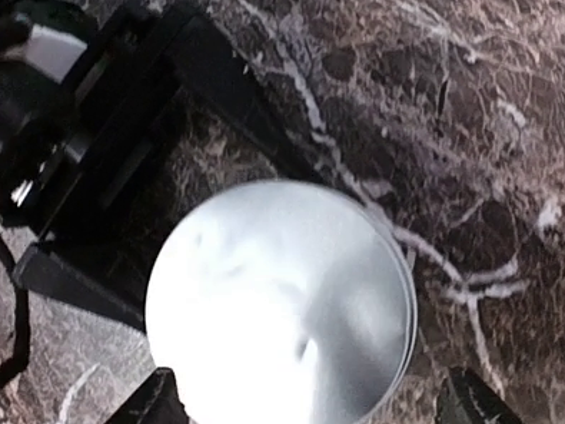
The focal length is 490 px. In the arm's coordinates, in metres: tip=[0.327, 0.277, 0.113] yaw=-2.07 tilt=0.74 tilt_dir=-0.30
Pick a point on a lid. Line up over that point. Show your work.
Lid: pixel (281, 315)
Spot straight below the gripper: (334, 366)
Error right in the picture ≈ -0.016 m
Error up in the picture ≈ 0.014 m
Picture right, in the arm's axes = (cos(yaw), sin(yaw)) = (cos(-2.07), sin(-2.07)) = (-0.479, -0.878)
Picture up, in the arm's axes = (-sin(yaw), cos(yaw)) = (0.878, -0.479)
Move = error right * picture right + error up * picture up = -0.016 * (-0.479, -0.878) + 0.014 * (0.878, -0.479) = (0.020, 0.007) m
Goal = tip + move = (0.327, 0.277) + (0.020, 0.007) = (0.347, 0.284) m
Length of the move = sqrt(0.020^2 + 0.007^2) = 0.021 m
Lined up before the move (within 0.02 m)? 0.021 >= 0.02, so no
